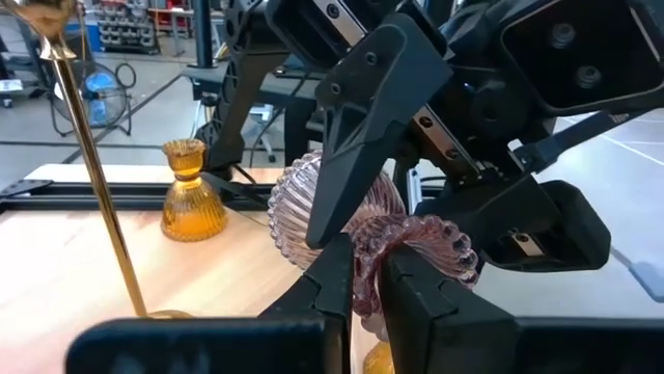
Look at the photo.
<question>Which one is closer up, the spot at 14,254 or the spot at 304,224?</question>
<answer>the spot at 304,224</answer>
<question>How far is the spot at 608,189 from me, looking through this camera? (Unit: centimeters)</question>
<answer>287.1 centimeters</answer>
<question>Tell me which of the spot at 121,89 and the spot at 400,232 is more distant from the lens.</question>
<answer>the spot at 121,89</answer>
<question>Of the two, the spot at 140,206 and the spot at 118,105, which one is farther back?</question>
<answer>the spot at 118,105</answer>
